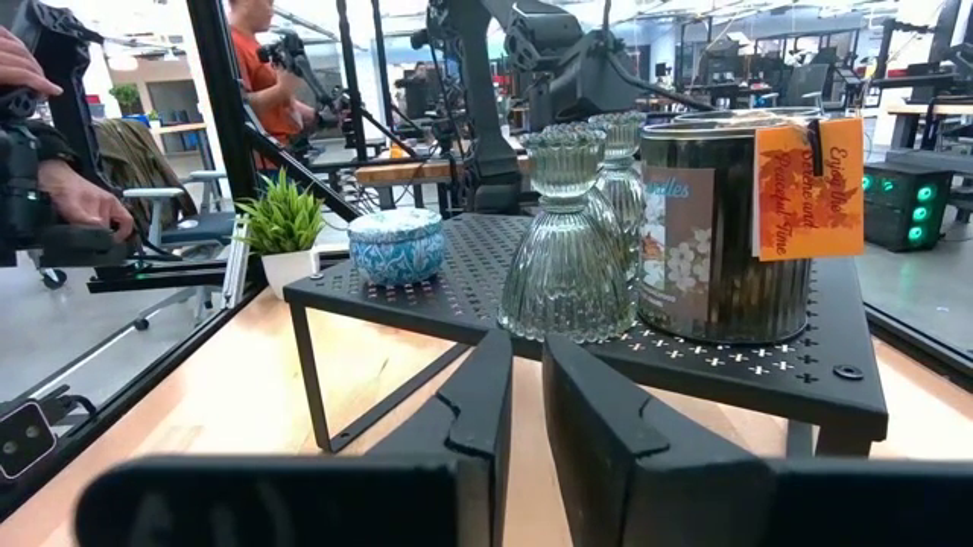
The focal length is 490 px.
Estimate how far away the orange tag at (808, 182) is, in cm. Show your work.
Actual span ≈ 4.3 cm
Edge pixels: (808, 142), (808, 257)
Apparent span = 257 − 142 = 115 px
Distance from the camera = focal length × actual span ÷ apparent span = 490 × 4.3 ÷ 115 = 18.3 cm
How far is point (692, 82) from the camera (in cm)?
346.9
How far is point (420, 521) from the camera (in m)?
0.035
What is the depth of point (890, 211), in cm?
324.2
